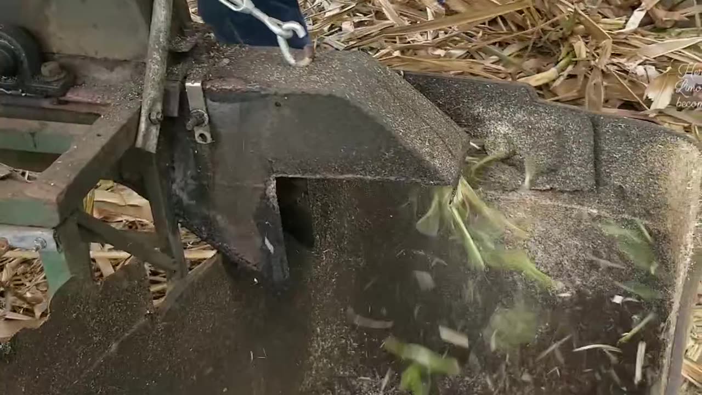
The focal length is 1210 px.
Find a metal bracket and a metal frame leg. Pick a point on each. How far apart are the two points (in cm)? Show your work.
Metal bracket: pixel (198, 112), depth ≈ 140.8 cm
Metal frame leg: pixel (164, 215), depth ≈ 148.3 cm
Gap in the image plane ≈ 13.1 cm
Depth gap = 148.3 - 140.8 = 7.5 cm
Distance = √(gap in the image plane² + depth gap²) = √(13.1² + 7.5²) = 15.1 cm
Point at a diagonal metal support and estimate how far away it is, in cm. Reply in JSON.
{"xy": [125, 242], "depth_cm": 139.3}
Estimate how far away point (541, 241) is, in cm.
184.9
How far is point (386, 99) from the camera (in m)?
1.42
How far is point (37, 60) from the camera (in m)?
1.40
